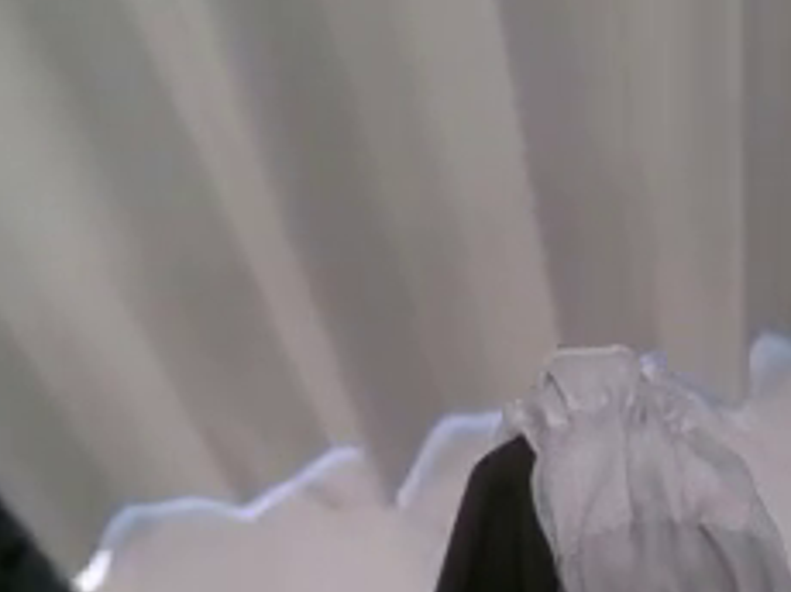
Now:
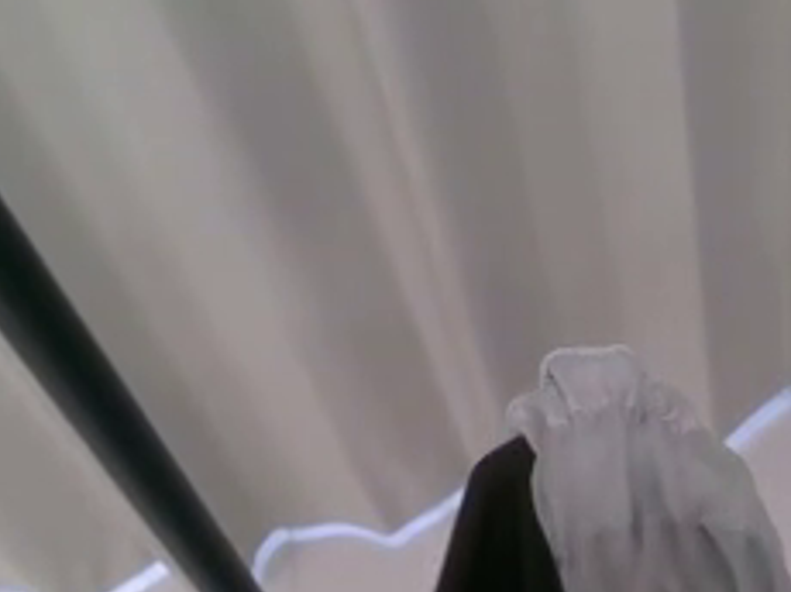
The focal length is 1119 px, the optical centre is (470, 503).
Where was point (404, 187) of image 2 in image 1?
[222, 120]
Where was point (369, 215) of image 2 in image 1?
[193, 154]
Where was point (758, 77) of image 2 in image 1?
[579, 12]
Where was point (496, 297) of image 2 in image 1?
[331, 245]
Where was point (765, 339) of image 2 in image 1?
[615, 300]
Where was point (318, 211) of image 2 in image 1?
[137, 148]
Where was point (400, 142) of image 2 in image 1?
[214, 69]
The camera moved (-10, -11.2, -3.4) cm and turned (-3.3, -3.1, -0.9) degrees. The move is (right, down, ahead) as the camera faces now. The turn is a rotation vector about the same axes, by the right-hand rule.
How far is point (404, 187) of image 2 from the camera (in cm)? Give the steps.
In image 1: (222, 120)
Lens distortion: small
Corrected for the turn = (222, 120) rotated by (3.3, 3.1, 0.9) degrees = (287, 47)
Parallax in y = 47 - 187 = -140 px
Pixels from centre = 47 - 503 = -456 px
Depth = (focal length · move down - pixels from centre · move ahead) / parallax = (1119 · (-11.2) - (-456) · (-3.4)) / (-140) = (-12532.8 - 1550.4) / (-140) = -14083.2 / (-140) = 100.6 cm
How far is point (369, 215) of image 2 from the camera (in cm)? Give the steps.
In image 1: (193, 154)
Lens distortion: small
Corrected for the turn = (193, 154) rotated by (3.3, 3.1, 0.9) degrees = (258, 83)
Parallax in y = 83 - 215 = -132 px
Pixels from centre = 83 - 503 = -420 px
Depth = (focal length · move down - pixels from centre · move ahead) / parallax = (1119 · (-11.2) - (-420) · (-3.4)) / (-132) = (-12532.8 - 1428) / (-132) = -13960.8 / (-132) = 105.8 cm
